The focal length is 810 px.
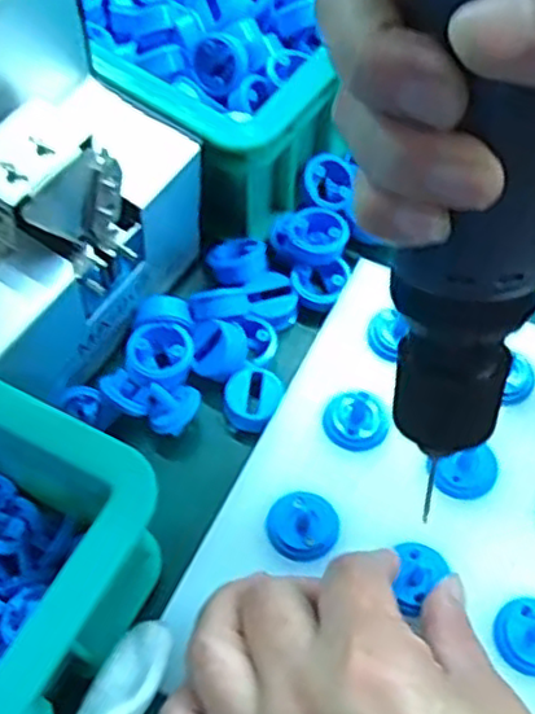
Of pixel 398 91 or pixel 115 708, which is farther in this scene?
pixel 115 708

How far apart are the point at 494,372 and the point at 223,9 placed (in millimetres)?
252

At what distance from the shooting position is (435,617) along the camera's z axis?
0.260 m

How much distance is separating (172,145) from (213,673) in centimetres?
20.1

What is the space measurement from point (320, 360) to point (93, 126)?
5.23 inches

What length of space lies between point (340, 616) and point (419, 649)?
0.077ft

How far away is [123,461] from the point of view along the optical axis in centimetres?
24.9

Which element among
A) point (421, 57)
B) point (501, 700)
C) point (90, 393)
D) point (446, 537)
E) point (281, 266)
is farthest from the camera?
point (281, 266)

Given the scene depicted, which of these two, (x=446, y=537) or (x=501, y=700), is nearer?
(x=501, y=700)

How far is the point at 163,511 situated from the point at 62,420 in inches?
3.43

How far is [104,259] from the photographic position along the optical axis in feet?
0.985

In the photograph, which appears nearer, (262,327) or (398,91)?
(398,91)

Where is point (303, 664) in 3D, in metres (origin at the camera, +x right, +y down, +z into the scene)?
(0.010, 0.085, 0.221)

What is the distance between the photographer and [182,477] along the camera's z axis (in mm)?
336

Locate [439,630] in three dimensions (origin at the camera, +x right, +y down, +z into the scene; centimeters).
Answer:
(5.5, 8.7, 25.5)

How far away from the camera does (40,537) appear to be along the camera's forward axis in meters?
0.296

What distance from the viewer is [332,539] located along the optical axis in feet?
0.966

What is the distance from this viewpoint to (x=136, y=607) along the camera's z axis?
11.53 inches

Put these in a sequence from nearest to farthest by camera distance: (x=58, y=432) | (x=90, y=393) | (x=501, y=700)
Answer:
(x=501, y=700) → (x=58, y=432) → (x=90, y=393)

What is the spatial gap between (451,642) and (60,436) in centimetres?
13.9

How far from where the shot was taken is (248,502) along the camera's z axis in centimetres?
30.9

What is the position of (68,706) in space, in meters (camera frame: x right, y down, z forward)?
(-0.070, 0.123, 0.277)

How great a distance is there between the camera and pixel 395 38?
172 millimetres
